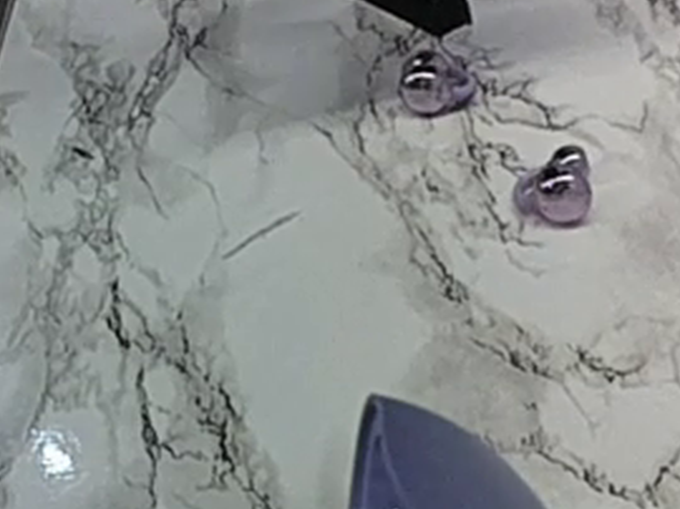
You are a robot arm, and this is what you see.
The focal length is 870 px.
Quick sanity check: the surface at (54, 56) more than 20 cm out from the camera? yes
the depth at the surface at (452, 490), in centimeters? 8.0 cm
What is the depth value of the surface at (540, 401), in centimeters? 22.2 cm
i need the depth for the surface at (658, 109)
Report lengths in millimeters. 292 mm
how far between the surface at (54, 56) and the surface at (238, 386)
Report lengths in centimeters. 22.8 cm
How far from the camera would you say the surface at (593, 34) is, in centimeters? 32.7 cm
